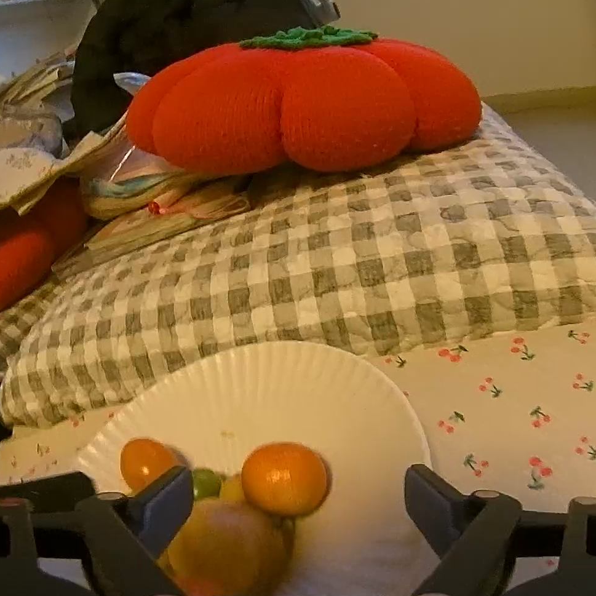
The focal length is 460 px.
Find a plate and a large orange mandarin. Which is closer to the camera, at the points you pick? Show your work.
Plate: at (238, 400), depth ≈ 26.6 cm
Large orange mandarin: at (283, 477), depth ≈ 19.2 cm
Comparison: 19.2 < 26.6
Closer to the camera: large orange mandarin
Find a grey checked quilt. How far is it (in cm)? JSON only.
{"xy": [471, 242], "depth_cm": 26.2}
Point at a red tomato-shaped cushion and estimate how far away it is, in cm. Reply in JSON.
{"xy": [327, 100], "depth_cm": 31.7}
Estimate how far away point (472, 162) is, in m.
0.32
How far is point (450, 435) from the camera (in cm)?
22.9
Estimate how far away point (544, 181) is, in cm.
28.1
